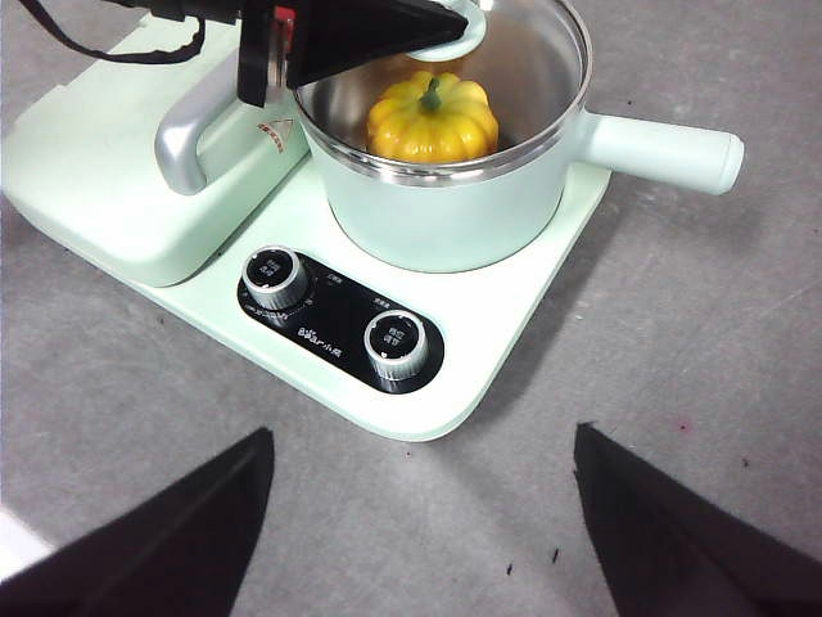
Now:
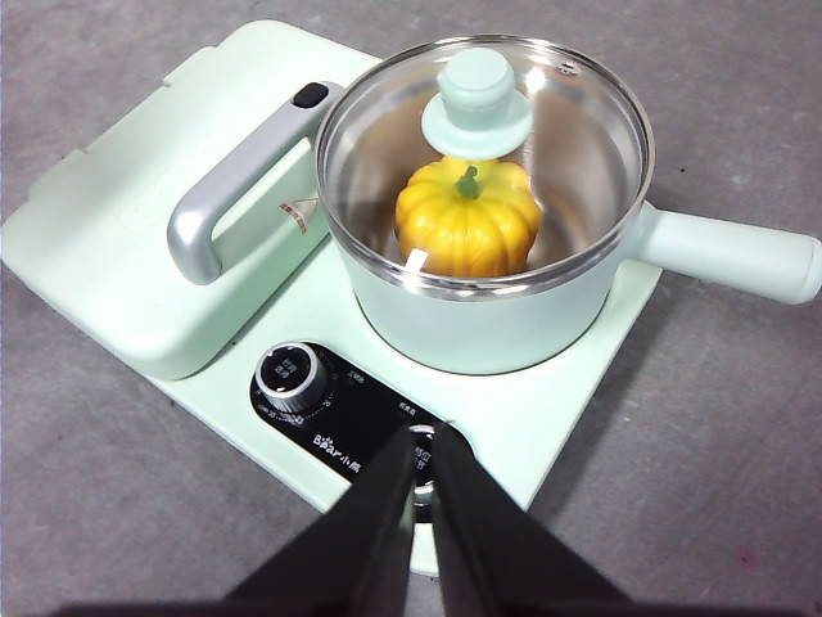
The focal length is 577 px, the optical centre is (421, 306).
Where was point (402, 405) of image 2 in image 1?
[377, 300]
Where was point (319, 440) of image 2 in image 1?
[303, 332]
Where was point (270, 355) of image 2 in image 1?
[254, 257]
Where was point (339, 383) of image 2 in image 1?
[319, 285]
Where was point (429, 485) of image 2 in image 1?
[404, 358]
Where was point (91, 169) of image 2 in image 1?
[76, 99]
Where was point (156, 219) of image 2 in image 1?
[141, 140]
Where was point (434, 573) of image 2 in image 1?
[410, 440]
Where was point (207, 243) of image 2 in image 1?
[193, 154]
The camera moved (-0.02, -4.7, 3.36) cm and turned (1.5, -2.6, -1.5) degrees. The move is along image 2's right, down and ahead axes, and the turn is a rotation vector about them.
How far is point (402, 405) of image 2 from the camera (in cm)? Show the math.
Match in image 1: (377, 300)
Lens distortion: small
Without the rotation = (377, 300) rotated by (-1.5, 2.6, 1.5) degrees = (403, 314)
Disparity in y = 314 − 405 = -91 px
Pixels from centre = 314 − 306 = 8 px
Depth = (focal length × move down − pixels from centre × move ahead) / disparity = (577 × (-4.7) − 8 × 3.36) / (-91) = (-2711.9 − 26.88) / (-91) = -2738.78 / (-91) = 30.1 cm
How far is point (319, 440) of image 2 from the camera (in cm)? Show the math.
Match in image 1: (303, 332)
Lens distortion: small
Without the rotation = (303, 332) rotated by (-1.5, 2.6, 1.5) degrees = (329, 344)
Disparity in y = 344 − 440 = -96 px
Pixels from centre = 344 − 306 = 38 px
Depth = (focal length × move down − pixels from centre × move ahead) / disparity = (577 × (-4.7) − 38 × 3.36) / (-96) = (-2711.9 − 127.68) / (-96) = -2839.58 / (-96) = 29.6 cm
